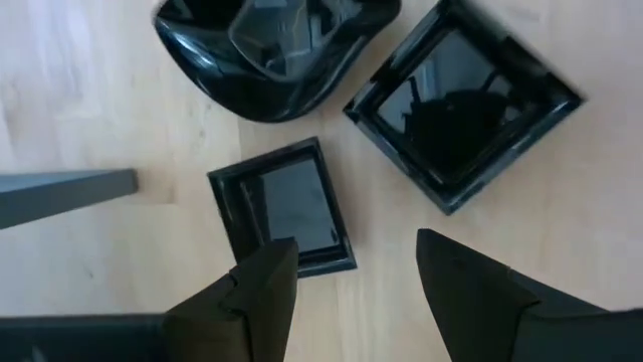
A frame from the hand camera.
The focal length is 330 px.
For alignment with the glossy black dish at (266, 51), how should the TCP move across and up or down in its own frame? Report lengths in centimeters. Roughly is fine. 4 to the left, 6 up
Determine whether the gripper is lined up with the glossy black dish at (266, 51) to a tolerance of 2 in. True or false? false
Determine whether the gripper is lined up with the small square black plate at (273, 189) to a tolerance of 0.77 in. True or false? false
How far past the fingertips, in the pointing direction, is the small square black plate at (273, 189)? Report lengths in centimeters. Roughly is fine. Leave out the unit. 7
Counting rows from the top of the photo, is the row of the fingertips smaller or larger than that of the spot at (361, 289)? smaller
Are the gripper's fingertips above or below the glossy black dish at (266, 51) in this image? below
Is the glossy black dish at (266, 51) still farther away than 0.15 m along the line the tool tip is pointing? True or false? false
